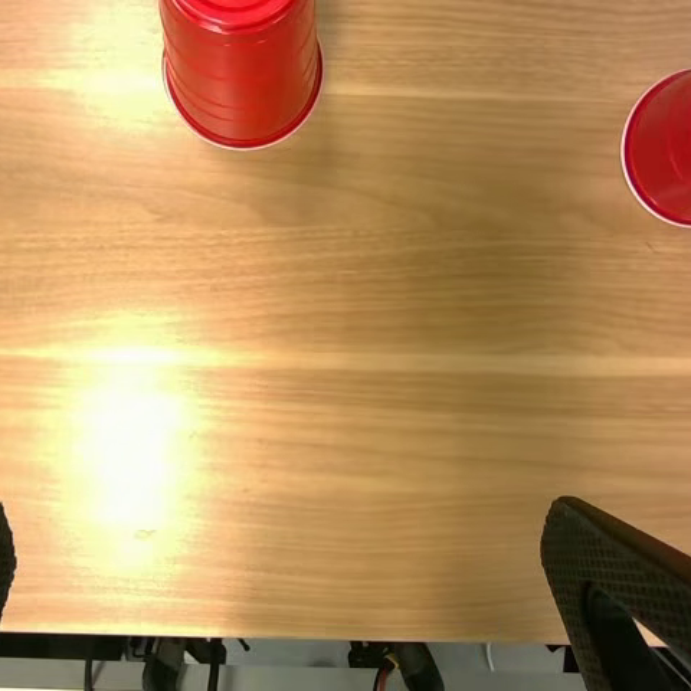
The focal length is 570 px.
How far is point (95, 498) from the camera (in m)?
0.348
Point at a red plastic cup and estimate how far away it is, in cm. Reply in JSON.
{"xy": [675, 136], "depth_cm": 30.8}
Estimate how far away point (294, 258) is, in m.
0.342
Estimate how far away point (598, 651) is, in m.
0.069
